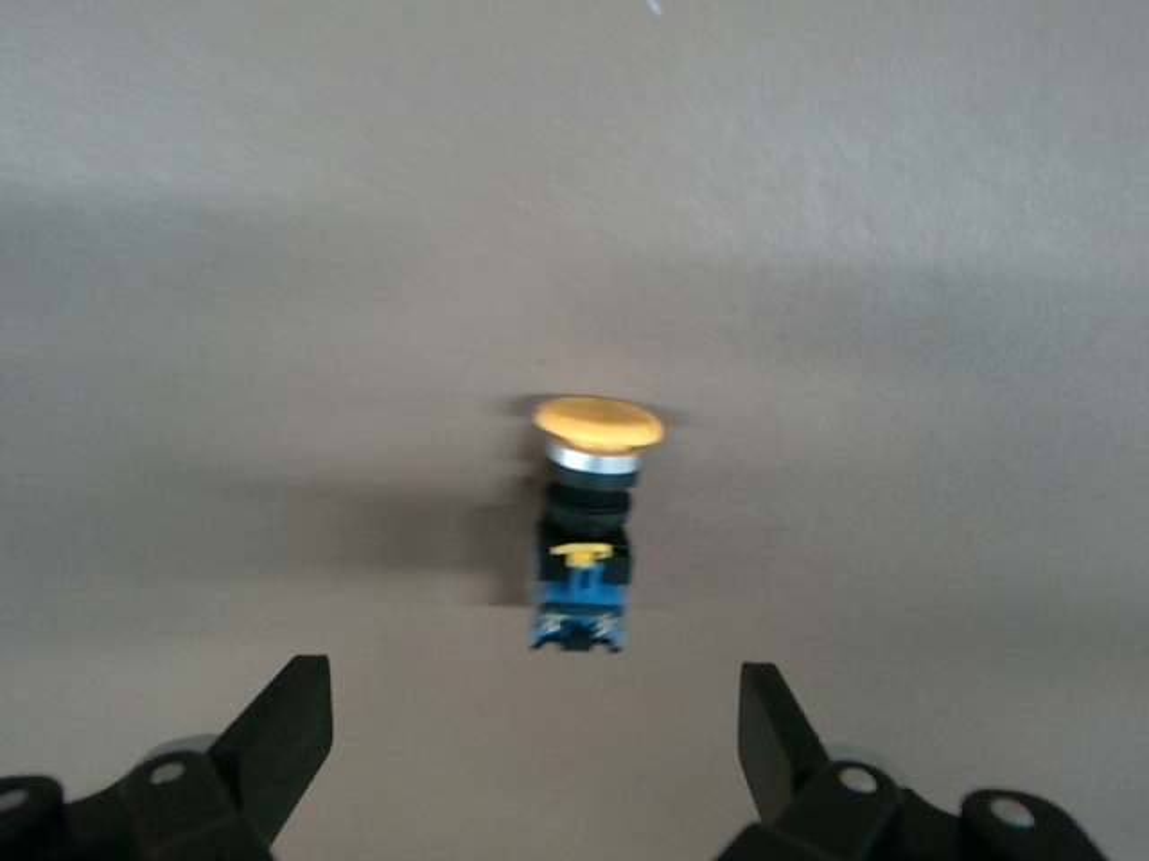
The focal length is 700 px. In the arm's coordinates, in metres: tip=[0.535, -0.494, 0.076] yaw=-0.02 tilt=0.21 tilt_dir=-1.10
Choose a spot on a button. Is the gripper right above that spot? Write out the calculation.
Button: pixel (584, 526)
Going straight down, the gripper lands at: (526, 549)
Offset right in the picture ≈ 0.018 m
Offset up in the picture ≈ 0.021 m
Picture right, in the arm's axes = (cos(yaw), sin(yaw)) = (cos(-0.02), sin(-0.02)) = (1.000, -0.020)
Picture up, in the arm's axes = (-sin(yaw), cos(yaw)) = (0.020, 1.000)
Move = offset right * picture right + offset up * picture up = 0.018 * (1.000, -0.020) + 0.021 * (0.020, 1.000) = (0.018, 0.021) m
Target = tip + move = (0.535, -0.494) + (0.018, 0.021) = (0.553, -0.473) m
Length of the move = sqrt(0.018^2 + 0.021^2) = 0.028 m
Lined up (within 0.02 m)? 0.028 >= 0.02, so no
